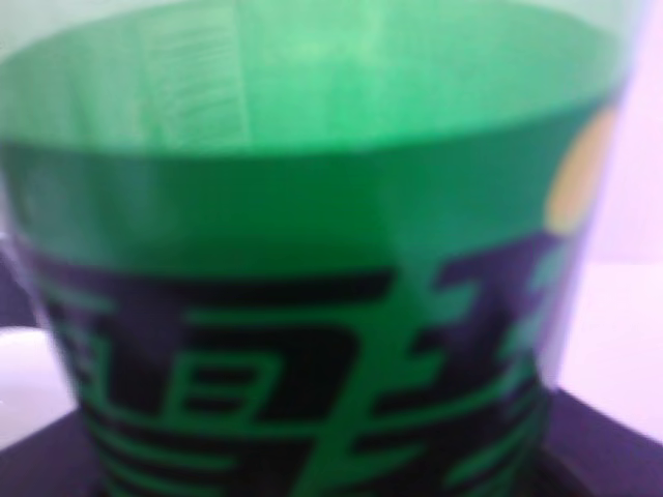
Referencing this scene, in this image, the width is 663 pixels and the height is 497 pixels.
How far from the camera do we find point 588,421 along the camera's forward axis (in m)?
0.07

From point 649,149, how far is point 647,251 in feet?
0.22

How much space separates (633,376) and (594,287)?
0.07 m

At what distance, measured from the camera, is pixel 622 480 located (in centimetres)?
5.5

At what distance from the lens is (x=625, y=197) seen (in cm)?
28.9

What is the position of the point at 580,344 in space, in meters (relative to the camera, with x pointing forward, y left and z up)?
(0.279, -0.134, -0.063)

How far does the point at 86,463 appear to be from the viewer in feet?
0.20

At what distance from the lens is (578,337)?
0.929 feet

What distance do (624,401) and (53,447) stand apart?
0.26 meters

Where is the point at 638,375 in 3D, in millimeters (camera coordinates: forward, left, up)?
(259, -154, -74)

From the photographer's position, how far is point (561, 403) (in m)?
0.08

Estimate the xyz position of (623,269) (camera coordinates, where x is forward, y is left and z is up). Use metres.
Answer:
(0.314, -0.177, -0.025)

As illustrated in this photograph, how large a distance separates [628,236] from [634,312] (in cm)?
4.4

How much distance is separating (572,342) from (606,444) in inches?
9.44

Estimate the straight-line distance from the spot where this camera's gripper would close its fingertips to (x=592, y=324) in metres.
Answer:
0.23

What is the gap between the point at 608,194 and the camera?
292 millimetres

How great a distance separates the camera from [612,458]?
0.200 feet

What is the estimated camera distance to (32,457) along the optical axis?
2.46 inches

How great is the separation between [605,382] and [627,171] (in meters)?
0.11

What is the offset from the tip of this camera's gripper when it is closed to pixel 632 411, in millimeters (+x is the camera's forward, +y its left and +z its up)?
(122, -143, -61)
